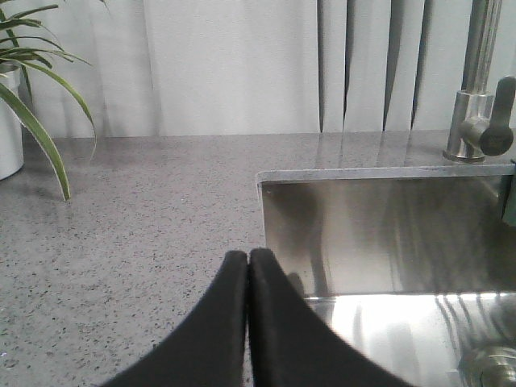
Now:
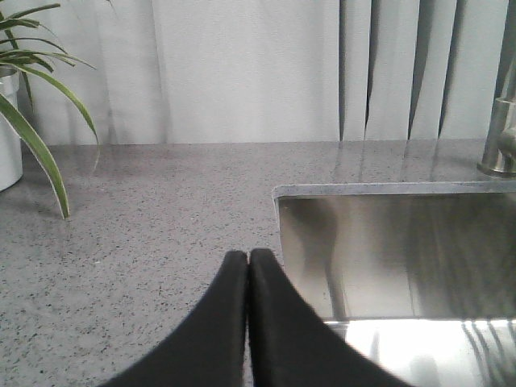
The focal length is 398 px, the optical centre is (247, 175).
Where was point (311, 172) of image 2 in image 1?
[292, 160]
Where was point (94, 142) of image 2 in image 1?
[89, 134]
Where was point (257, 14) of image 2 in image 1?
[242, 14]
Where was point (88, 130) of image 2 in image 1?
[85, 123]
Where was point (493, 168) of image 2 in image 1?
[456, 155]
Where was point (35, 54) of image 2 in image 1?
[35, 51]
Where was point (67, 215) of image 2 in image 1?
[68, 197]
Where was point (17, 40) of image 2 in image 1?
[17, 39]
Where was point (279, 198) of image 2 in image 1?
[262, 183]
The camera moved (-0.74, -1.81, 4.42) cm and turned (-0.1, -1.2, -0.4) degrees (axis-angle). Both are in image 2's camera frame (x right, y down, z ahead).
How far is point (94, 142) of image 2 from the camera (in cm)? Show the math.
Same point in image 1: (89, 134)
Lens distortion: small
Without the rotation = (89, 134) rotated by (0.1, 1.2, 0.4) degrees = (99, 133)
Shift in y = 133 - 142 = -9 px, too small to triangulate
Depth by eye ≈ 64.6 cm
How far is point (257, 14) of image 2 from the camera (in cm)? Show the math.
Same point in image 1: (242, 14)
Lens distortion: small
Without the rotation = (242, 14) rotated by (0.1, 1.2, 0.4) degrees = (251, 13)
Shift in x = 251 - 257 = -6 px, too small to triangulate
Depth by eye ≈ 57.5 cm
